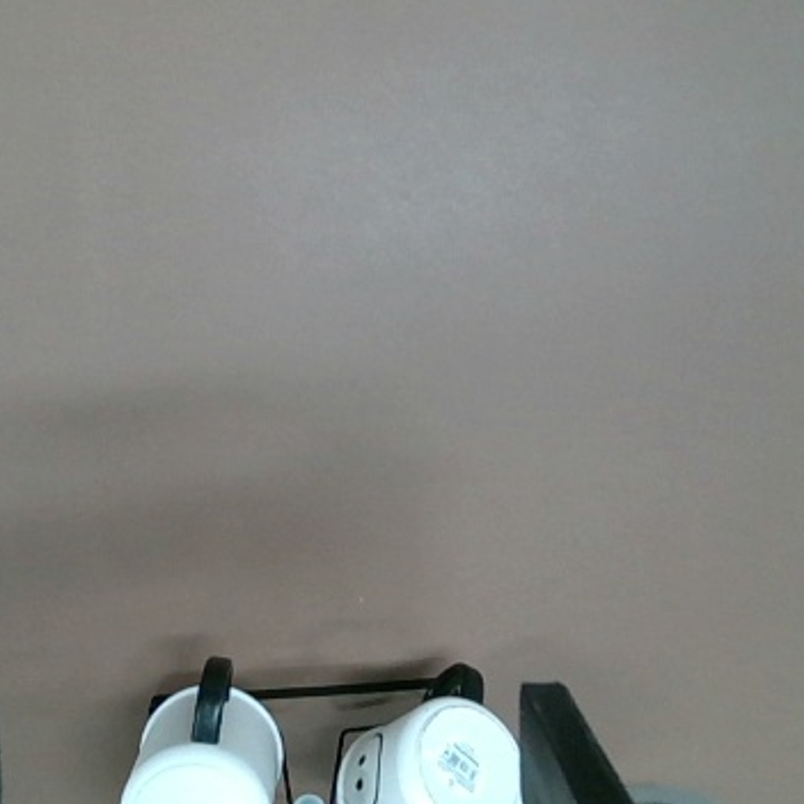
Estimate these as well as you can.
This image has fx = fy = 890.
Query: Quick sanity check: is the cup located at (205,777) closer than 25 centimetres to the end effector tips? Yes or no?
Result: no
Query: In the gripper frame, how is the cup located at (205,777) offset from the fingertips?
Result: 5.1 centimetres left, 20.4 centimetres down, 31.5 centimetres forward
